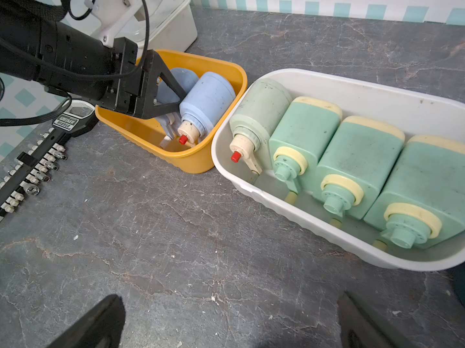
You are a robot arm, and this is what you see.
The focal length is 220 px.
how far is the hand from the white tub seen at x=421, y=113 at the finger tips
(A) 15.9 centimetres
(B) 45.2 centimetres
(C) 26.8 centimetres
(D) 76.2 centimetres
(C) 26.8 centimetres

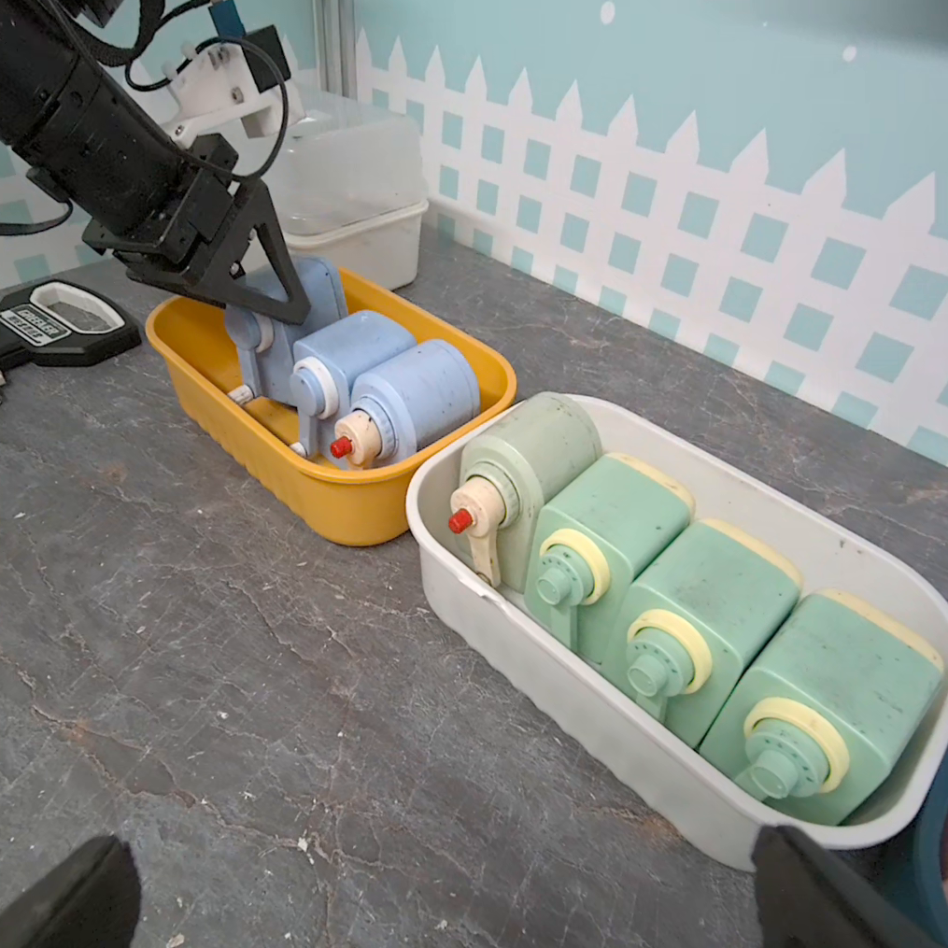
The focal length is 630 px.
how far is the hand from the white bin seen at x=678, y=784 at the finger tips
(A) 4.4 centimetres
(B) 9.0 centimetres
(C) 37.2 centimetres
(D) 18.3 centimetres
(D) 18.3 centimetres

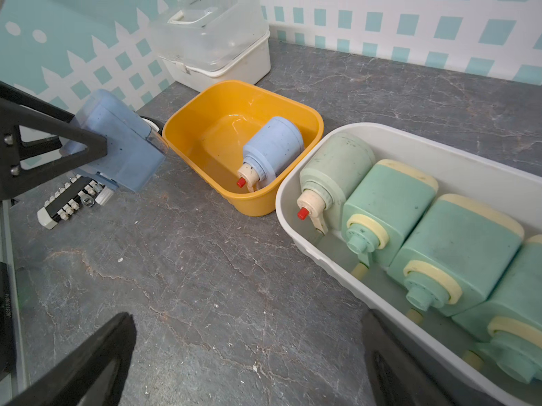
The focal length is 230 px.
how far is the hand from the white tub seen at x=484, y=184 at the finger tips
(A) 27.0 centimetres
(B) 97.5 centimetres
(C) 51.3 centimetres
(A) 27.0 centimetres

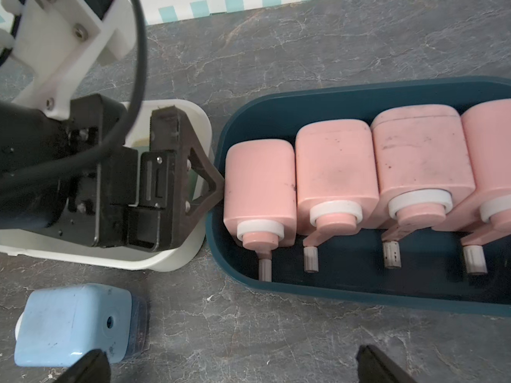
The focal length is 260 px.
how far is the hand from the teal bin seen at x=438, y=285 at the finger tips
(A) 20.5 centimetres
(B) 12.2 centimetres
(A) 20.5 centimetres

